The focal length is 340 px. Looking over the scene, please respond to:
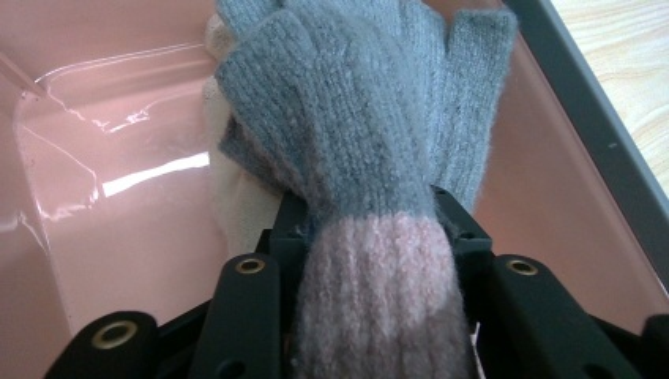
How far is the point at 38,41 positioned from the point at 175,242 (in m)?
0.095

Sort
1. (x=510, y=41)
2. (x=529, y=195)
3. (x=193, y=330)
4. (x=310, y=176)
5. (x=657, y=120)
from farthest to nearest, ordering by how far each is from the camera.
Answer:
(x=657, y=120) > (x=529, y=195) > (x=510, y=41) > (x=310, y=176) > (x=193, y=330)

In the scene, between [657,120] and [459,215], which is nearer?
[459,215]

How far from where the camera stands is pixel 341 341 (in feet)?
0.207

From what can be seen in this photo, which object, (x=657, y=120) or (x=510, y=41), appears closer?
(x=510, y=41)

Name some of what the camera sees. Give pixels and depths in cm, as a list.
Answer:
- glove [371,158]: 8.2 cm

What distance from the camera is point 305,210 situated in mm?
90

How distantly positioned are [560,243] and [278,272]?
0.391 feet

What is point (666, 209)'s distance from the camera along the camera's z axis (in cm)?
10.2

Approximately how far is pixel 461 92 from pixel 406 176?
5.7cm

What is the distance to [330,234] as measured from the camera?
0.253 feet

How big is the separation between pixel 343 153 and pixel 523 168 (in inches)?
3.62

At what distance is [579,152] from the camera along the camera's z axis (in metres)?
0.117

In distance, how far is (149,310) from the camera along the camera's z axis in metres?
0.138

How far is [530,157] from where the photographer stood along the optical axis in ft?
0.436

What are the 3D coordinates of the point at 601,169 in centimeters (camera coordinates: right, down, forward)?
(9.0, -0.6, 11.3)

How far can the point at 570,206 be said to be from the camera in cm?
12.5

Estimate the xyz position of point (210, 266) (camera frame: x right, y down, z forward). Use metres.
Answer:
(-0.053, 0.034, 0.148)
